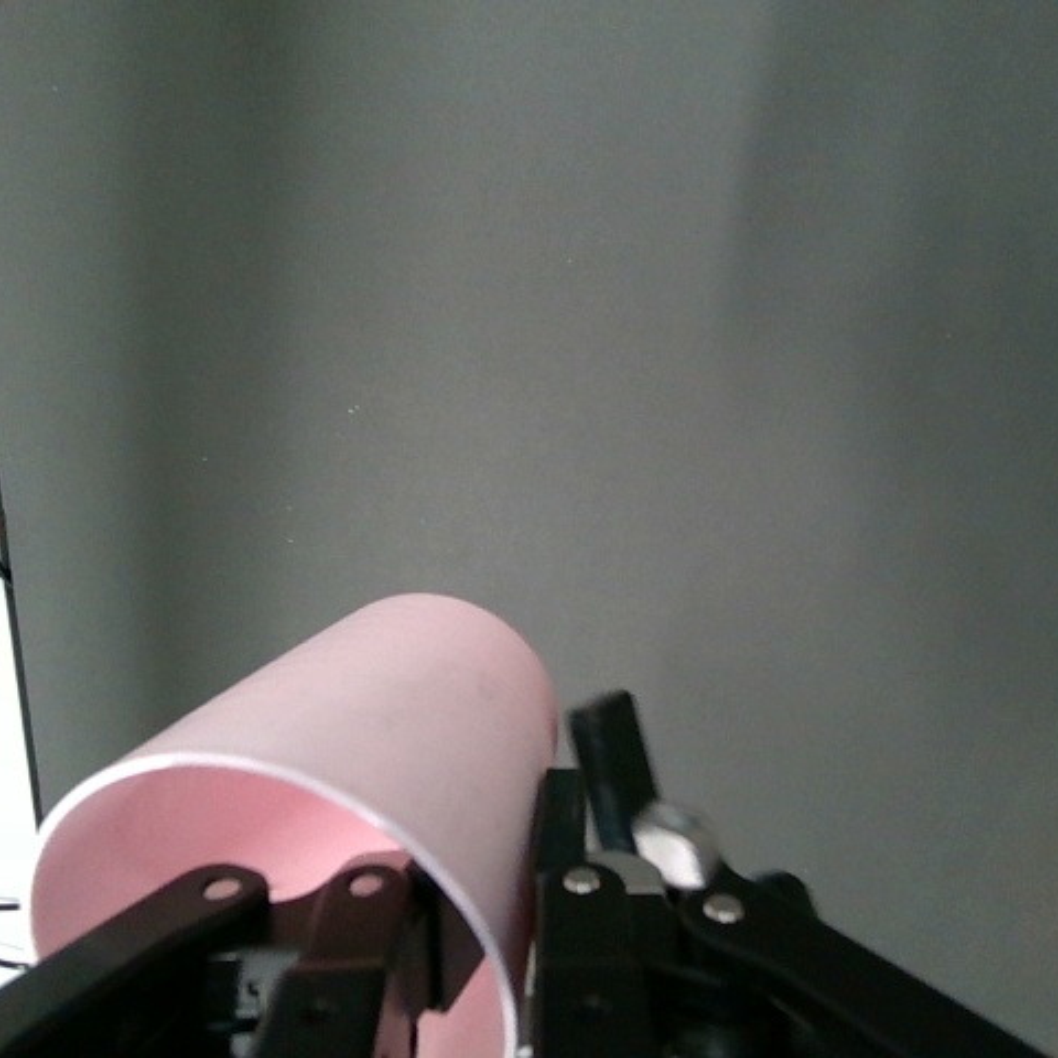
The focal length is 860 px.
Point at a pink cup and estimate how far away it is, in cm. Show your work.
Pixel: (400, 732)
Endpoints: (85, 782), (526, 839)
Span in pixels = sqrt((526 - 85)^2 + (839 - 782)^2) = 445 px
True span ≈ 7.5 cm
Distance = focal length * true span / span in pixels = 860 * 7.5 / 445 = 14.5 cm
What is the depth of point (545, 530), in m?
0.539
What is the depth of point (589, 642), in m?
0.563
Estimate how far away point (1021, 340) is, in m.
0.467
